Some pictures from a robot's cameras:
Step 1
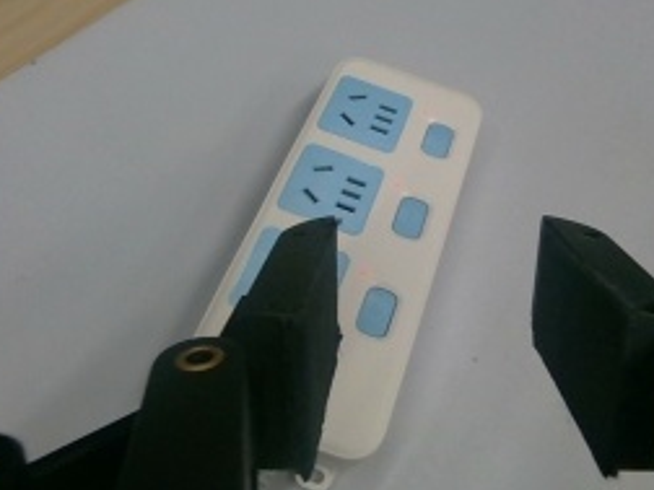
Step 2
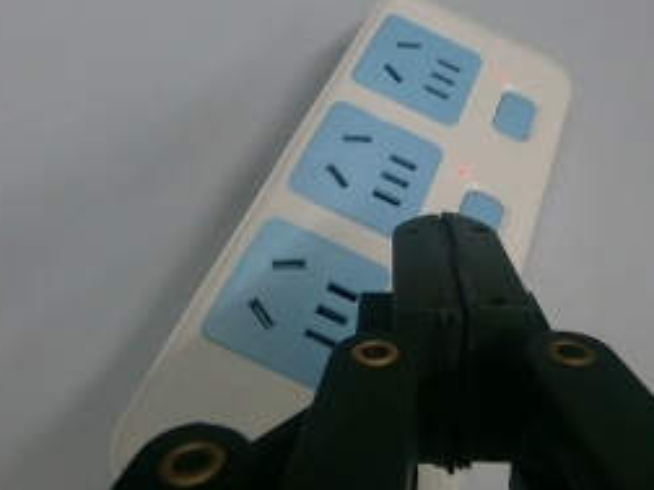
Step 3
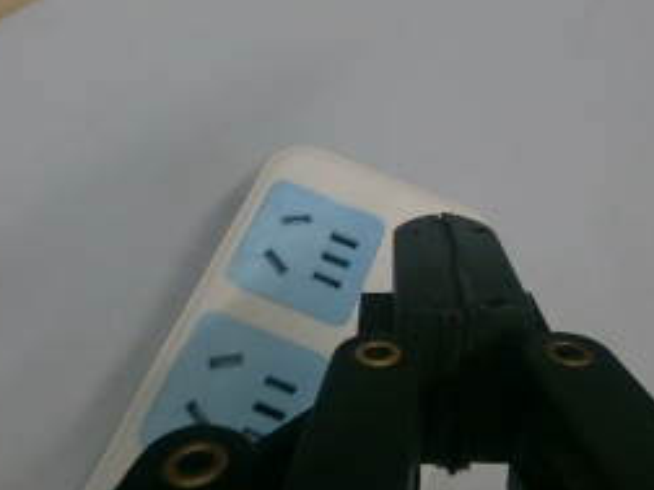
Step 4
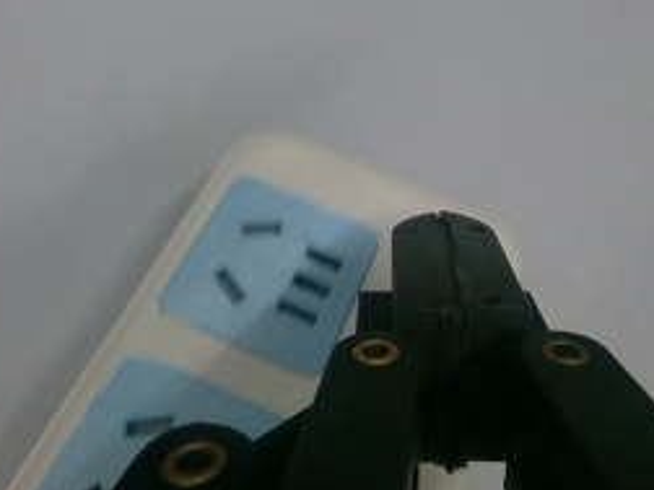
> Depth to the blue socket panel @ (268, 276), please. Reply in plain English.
From the lens, the blue socket panel @ (268, 276) is about 0.114 m away.
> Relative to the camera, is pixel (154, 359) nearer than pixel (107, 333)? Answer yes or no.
yes
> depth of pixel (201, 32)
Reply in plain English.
Pixel (201, 32) sits 0.178 m from the camera.
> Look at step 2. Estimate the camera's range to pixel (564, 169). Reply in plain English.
Seen from the camera, pixel (564, 169) lies at a depth of 0.200 m.
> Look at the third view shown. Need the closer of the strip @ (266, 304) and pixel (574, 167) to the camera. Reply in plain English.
Of the strip @ (266, 304) and pixel (574, 167), the shallower in depth is the strip @ (266, 304).
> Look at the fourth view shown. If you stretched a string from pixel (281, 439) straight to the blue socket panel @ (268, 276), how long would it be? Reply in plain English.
A string stretched from pixel (281, 439) to the blue socket panel @ (268, 276) would measure 0.050 m.
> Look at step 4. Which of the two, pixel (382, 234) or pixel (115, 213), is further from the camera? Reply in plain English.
Between pixel (382, 234) and pixel (115, 213), the object deeper in the scene is pixel (115, 213).
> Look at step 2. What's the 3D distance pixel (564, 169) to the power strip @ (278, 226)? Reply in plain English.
Between pixel (564, 169) and the power strip @ (278, 226), the distance is 0.118 m.
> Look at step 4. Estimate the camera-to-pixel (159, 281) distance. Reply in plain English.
Along the camera's viewing axis, pixel (159, 281) is 0.112 m out.
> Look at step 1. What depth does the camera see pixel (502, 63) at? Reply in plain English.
In camera coordinates, pixel (502, 63) has a depth of 0.302 m.
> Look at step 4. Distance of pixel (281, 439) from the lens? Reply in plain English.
The depth of pixel (281, 439) is 0.068 m.
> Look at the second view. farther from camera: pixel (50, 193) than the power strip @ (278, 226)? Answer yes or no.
yes
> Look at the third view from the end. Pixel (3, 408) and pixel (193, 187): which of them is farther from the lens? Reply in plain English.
Given pixel (3, 408) and pixel (193, 187), the farther one from the lens is pixel (193, 187).
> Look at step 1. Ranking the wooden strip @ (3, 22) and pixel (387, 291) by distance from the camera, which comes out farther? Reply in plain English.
Comparing the wooden strip @ (3, 22) with pixel (387, 291), the object at greater depth is the wooden strip @ (3, 22).
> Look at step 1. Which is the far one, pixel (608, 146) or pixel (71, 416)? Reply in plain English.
Between pixel (608, 146) and pixel (71, 416), the one lying at greater depth is pixel (608, 146).
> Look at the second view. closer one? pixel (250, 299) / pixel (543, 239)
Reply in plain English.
Weighing pixel (250, 299) against pixel (543, 239) for camera distance, the nearer is pixel (250, 299).
